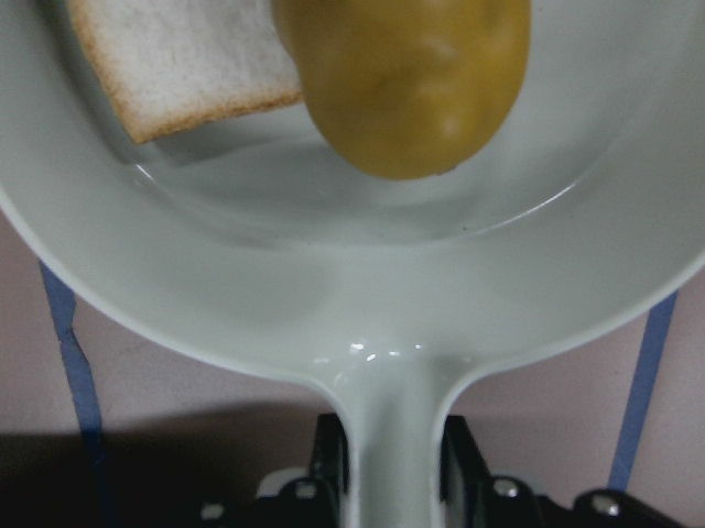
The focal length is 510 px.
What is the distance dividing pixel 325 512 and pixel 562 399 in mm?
156

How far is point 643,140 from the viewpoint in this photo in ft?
0.544

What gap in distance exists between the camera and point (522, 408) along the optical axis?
22.7 centimetres

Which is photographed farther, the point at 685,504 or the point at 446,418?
the point at 685,504

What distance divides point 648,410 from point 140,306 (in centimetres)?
21.9

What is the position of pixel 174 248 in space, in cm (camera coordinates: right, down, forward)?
(-5.8, -0.5, 16.6)

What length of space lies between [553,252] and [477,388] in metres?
0.081

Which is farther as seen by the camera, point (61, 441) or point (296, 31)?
point (61, 441)

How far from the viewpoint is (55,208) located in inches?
5.41

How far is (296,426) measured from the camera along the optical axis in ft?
0.735

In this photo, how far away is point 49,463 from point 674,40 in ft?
0.964

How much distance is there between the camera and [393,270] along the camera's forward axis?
183 mm

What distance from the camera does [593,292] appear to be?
0.487 ft

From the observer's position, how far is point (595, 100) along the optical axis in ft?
0.569

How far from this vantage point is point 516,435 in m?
0.232

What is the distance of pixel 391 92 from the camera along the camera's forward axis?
4.86 inches

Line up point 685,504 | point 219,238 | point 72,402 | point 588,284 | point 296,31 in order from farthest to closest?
point 685,504 > point 72,402 > point 219,238 > point 588,284 > point 296,31

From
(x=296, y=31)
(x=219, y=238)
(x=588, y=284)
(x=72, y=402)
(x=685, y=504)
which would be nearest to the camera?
(x=296, y=31)

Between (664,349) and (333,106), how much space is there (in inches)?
7.18

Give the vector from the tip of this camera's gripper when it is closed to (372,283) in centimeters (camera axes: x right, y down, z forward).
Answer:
(-0.5, -5.1, 1.7)

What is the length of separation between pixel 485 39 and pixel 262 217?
9.7 cm

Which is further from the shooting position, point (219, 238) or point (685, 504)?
point (685, 504)

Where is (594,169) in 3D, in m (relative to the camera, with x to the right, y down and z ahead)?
(0.083, -0.033, 0.177)

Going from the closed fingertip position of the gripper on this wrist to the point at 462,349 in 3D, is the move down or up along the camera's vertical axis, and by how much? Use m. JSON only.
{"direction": "up", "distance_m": 0.033}

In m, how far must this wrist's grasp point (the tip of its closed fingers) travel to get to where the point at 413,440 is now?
0.021

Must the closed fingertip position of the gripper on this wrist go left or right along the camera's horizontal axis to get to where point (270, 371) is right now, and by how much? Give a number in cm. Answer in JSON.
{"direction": "left", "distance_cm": 3.6}

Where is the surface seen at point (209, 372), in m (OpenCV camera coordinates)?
(-0.060, 0.045, 0.213)
